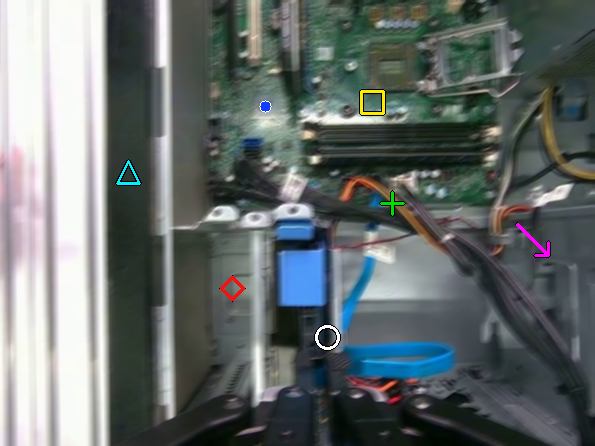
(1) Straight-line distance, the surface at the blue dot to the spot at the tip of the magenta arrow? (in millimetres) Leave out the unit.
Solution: 244
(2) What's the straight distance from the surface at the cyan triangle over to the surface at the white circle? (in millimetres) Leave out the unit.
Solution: 121
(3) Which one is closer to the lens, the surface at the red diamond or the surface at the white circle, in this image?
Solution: surface at the white circle
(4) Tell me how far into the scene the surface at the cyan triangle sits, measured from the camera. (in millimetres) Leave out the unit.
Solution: 160
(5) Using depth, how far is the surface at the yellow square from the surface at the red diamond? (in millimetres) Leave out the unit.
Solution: 202
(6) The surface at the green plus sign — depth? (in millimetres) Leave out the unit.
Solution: 265
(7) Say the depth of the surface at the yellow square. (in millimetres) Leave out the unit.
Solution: 316
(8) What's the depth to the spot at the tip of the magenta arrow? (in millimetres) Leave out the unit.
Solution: 247
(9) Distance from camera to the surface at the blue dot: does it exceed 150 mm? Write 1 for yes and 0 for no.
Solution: 1
